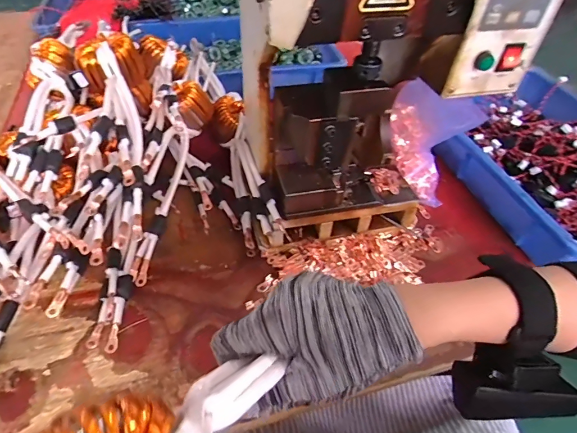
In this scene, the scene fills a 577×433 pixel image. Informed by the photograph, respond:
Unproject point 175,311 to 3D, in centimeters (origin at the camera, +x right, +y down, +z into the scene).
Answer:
(-13.6, 11.4, 43.9)

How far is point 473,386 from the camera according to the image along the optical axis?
245 millimetres

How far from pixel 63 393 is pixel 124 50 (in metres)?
0.419

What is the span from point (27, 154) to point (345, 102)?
382 mm

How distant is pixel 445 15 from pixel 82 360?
504mm

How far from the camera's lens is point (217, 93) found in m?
0.650

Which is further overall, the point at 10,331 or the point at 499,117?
the point at 499,117

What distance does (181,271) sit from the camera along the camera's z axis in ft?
1.572

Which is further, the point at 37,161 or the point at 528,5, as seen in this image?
the point at 37,161

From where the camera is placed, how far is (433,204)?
59.4 cm

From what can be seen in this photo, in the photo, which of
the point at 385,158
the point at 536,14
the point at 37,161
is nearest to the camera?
the point at 536,14

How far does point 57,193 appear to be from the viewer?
469mm

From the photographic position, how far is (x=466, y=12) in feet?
1.093

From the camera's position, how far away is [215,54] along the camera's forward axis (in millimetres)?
827

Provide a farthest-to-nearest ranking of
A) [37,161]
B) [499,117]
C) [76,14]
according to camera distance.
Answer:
[76,14] → [499,117] → [37,161]

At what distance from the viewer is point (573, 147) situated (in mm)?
564

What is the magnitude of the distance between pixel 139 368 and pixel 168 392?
4.3 centimetres

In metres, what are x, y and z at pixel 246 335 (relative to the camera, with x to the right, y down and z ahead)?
(-0.025, 0.069, 0.213)

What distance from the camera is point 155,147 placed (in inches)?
18.68

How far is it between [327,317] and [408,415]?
0.462 meters

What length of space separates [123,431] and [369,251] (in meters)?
0.398

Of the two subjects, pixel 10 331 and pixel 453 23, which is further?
pixel 10 331

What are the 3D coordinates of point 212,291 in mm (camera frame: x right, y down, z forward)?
(-97, 94, 461)
